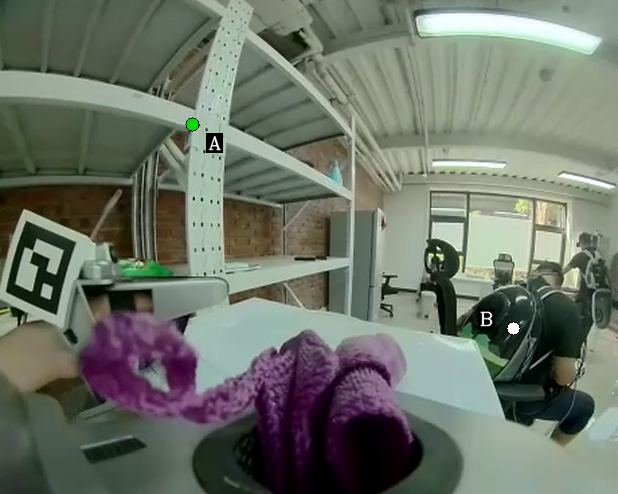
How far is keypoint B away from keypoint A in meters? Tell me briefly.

Keypoint B and keypoint A are 1.16 m apart.

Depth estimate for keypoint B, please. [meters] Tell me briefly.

Keypoint B has a depth from the camera of 0.47 m.

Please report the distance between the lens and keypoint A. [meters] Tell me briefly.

The camera sees keypoint A at a depth of 0.44 m.

